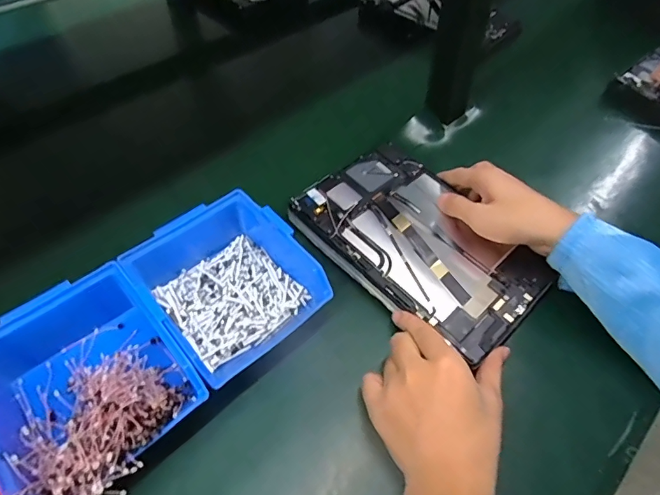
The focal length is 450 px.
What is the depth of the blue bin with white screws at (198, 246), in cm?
39.6
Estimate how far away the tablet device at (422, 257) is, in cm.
44.9
